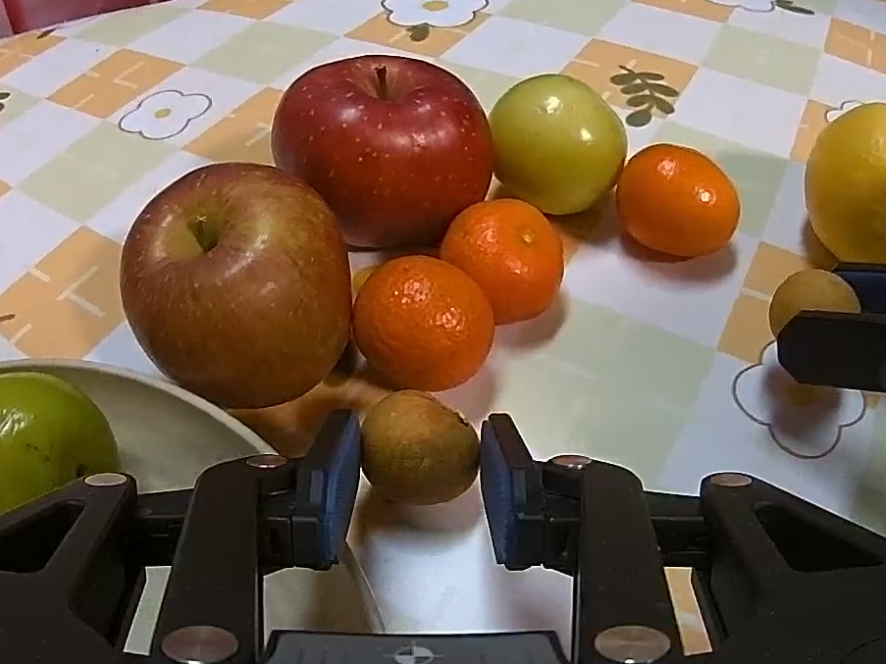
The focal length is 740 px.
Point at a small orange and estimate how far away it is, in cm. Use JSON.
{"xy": [421, 321], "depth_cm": 19.5}
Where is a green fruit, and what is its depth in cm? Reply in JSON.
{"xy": [18, 435], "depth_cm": 15.3}
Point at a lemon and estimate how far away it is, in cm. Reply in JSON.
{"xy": [879, 171], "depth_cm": 20.3}
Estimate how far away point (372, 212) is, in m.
0.226
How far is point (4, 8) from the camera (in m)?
0.746
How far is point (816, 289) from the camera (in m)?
0.182
